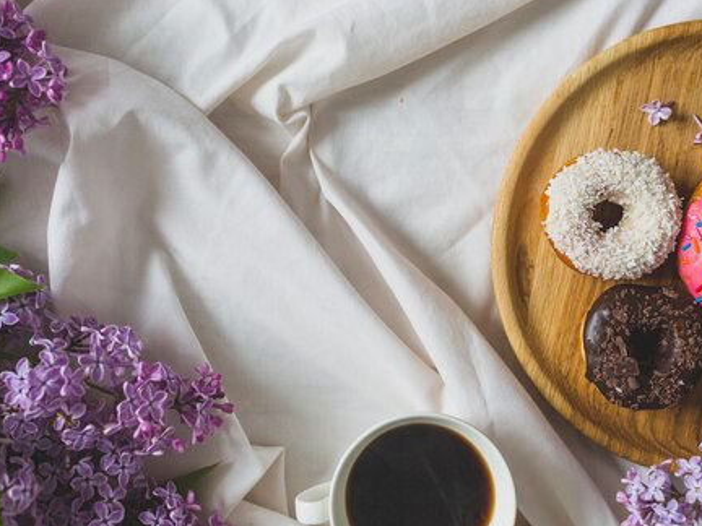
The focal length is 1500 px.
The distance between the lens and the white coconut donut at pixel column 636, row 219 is 72.9 cm.
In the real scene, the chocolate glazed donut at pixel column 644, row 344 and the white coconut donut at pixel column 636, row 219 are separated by 6.1 cm, point to point.
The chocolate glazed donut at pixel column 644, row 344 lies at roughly 73.0 cm from the camera.
